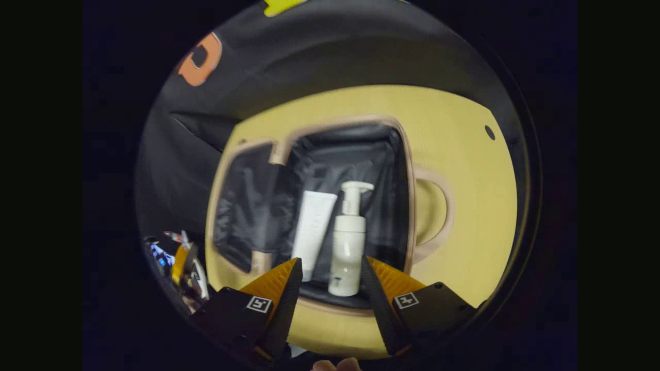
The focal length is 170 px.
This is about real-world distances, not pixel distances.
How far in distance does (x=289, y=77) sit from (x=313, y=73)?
8.2cm

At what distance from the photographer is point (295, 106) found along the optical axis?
20.07 inches

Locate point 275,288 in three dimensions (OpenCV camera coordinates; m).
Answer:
(-0.034, 0.067, 0.096)

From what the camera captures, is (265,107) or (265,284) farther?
(265,107)

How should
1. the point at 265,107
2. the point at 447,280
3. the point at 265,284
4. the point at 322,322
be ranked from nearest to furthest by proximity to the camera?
the point at 265,284, the point at 447,280, the point at 322,322, the point at 265,107

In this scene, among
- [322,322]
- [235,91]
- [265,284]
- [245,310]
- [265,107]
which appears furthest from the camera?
[265,107]

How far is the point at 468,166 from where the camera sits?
0.887 ft

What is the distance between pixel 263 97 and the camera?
0.49 meters

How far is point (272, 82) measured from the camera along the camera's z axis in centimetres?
42.0

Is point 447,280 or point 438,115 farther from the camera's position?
point 438,115

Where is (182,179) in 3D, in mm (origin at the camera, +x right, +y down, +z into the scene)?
(-832, -142, 700)

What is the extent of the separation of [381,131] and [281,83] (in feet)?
1.46

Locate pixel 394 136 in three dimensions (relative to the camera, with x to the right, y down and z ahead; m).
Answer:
(0.114, -0.123, 0.248)

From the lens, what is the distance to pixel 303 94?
1.635 ft

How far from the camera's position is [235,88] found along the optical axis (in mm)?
379

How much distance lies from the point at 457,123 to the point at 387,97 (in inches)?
8.48

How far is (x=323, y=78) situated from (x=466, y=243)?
2.143 ft

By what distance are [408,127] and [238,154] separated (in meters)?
0.44

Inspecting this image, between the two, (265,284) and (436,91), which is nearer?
(265,284)

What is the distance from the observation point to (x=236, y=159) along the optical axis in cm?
39.6

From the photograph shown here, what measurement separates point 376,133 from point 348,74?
1.156 feet

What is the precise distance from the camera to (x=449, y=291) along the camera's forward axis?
65mm

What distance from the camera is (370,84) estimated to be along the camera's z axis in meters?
0.42
